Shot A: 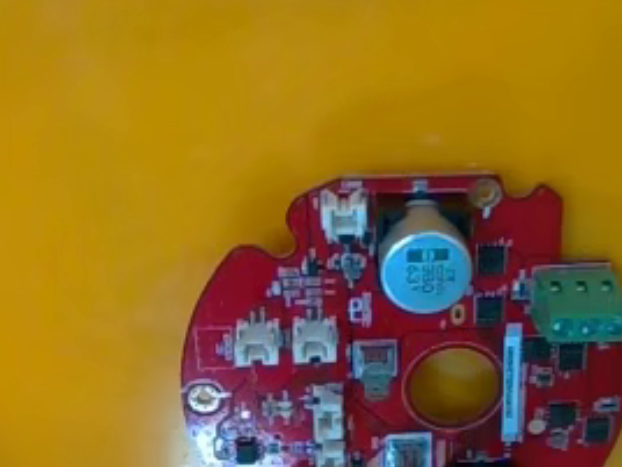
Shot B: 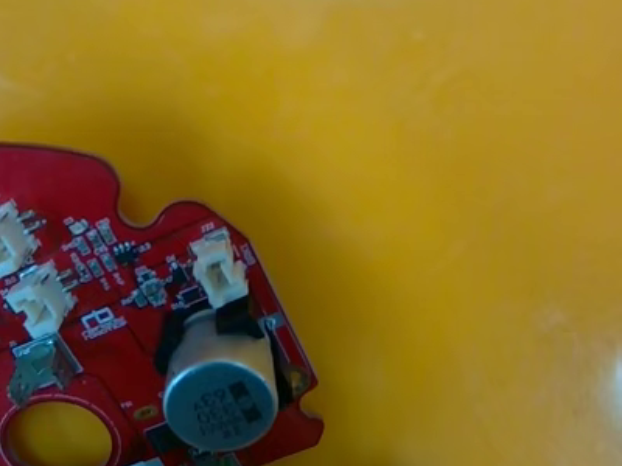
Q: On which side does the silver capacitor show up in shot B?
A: left
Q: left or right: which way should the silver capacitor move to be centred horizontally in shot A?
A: left
